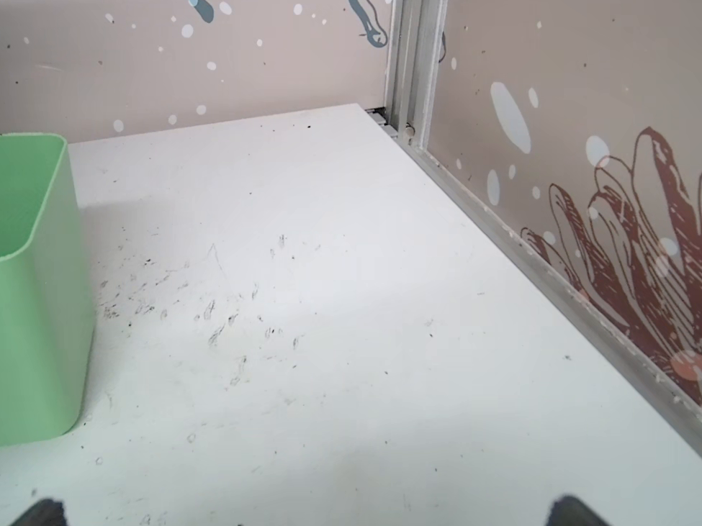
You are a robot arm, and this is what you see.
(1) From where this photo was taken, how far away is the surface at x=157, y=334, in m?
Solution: around 0.262 metres
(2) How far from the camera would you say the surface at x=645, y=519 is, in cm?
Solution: around 21.3 centimetres
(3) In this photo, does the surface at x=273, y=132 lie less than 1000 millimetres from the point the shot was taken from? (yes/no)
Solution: yes
